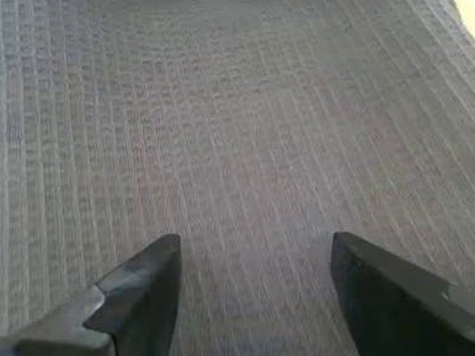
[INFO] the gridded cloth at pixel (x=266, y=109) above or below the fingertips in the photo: above
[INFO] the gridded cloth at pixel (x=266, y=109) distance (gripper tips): 2.3 in
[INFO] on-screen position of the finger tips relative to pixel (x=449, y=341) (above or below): above
